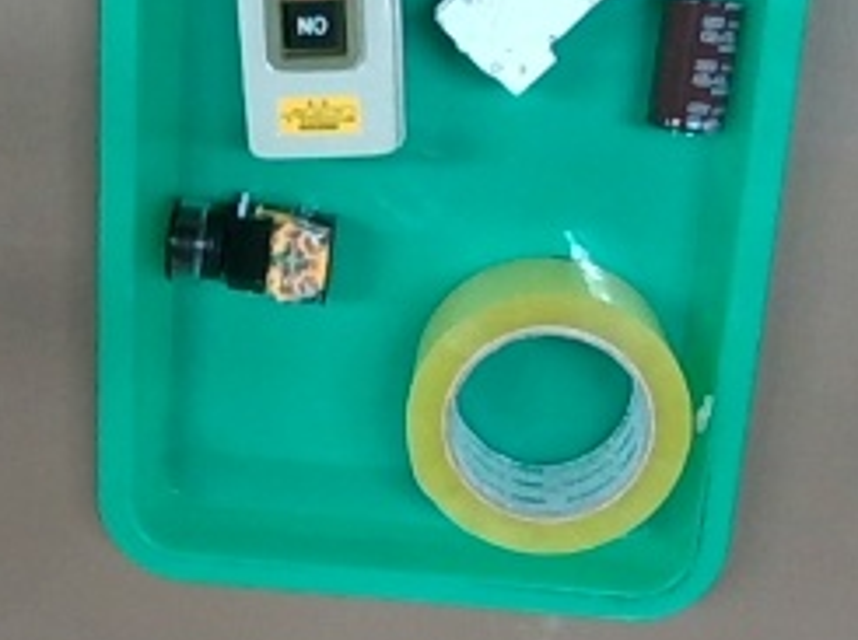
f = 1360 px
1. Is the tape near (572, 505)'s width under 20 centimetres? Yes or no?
yes
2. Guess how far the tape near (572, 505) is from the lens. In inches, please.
approx. 21.5 inches
